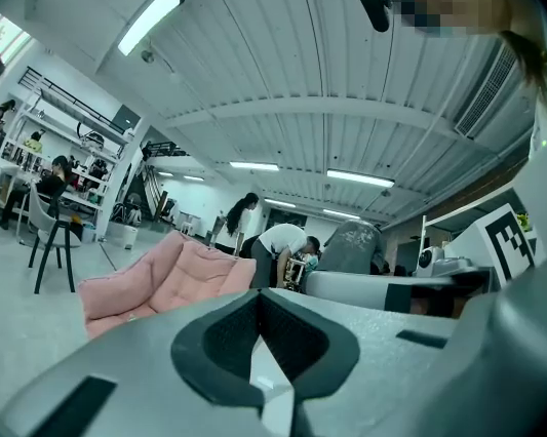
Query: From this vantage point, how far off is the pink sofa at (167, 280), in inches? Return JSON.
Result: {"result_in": 30.5}
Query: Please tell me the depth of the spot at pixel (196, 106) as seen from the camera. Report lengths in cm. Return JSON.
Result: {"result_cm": 232.2}
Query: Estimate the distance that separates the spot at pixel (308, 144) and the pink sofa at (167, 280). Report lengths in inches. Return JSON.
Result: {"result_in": 115.9}
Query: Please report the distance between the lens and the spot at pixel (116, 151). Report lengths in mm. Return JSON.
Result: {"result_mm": 2080}
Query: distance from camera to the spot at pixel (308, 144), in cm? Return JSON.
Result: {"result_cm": 273.4}
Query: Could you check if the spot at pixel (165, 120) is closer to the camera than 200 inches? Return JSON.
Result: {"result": true}
